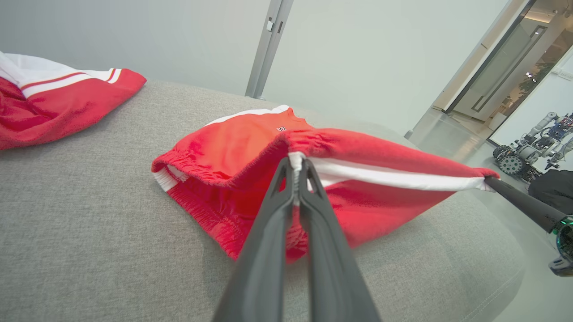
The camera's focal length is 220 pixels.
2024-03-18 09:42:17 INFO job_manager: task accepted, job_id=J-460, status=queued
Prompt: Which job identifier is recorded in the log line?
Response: J-460

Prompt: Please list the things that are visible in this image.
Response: Visible are red and white garments, a grey fabric-like surface, dark gripper fingers, a second dark tool, a door, and some wheeled equipment in the background.

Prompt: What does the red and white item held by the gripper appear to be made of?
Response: It appears to be made of soft fabric.

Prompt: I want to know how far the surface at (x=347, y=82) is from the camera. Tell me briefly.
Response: Estimated at 87.2 cm.

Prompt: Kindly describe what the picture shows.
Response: Two dark grippers appear to be stretching a red and white garment over a grey surface, with another such garment lying to the left and a room with a door beyond.

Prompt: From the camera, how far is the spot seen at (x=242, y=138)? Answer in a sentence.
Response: The depth is 27.0 cm.

